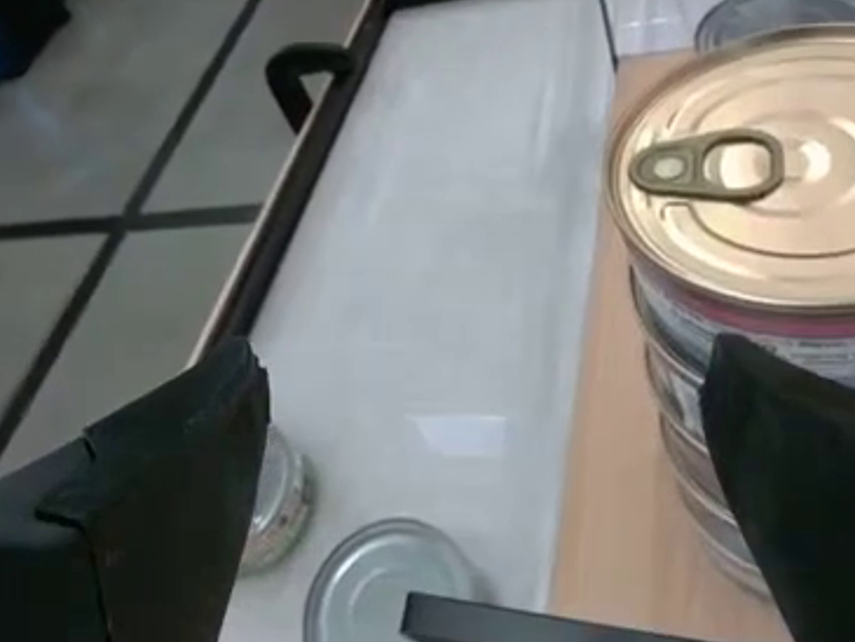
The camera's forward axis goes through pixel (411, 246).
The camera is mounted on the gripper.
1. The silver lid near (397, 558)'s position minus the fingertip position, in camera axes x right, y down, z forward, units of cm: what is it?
[-1.8, 14.0, 27.6]
